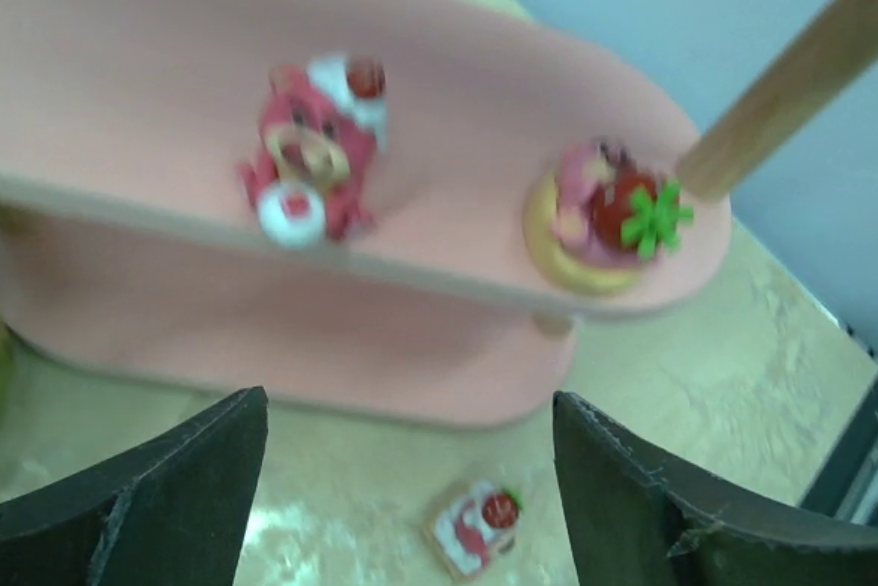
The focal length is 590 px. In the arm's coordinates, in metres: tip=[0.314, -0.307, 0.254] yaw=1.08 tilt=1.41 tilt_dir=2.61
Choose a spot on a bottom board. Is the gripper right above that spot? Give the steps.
Bottom board: pixel (119, 301)
Going straight down, the gripper lands at: (310, 558)
Gap right in the picture ≈ -0.132 m
Gap up in the picture ≈ 0.131 m
Picture right, in the arm's axes = (cos(yaw), sin(yaw)) = (cos(1.08), sin(1.08)) = (0.471, 0.882)
Picture up, in the arm's axes = (-sin(yaw), cos(yaw)) = (-0.882, 0.471)
Move = gap right × picture right + gap up × picture up = -0.132 × (0.471, 0.882) + 0.131 × (-0.882, 0.471) = (-0.178, -0.055) m
New position = tip + move = (0.314, -0.307) + (-0.178, -0.055) = (0.136, -0.362) m
Distance to move = √((-0.178)² + (-0.055)²) = 0.186 m
Lined up (within 0.02 m)? 0.186 ≥ 0.02, so no
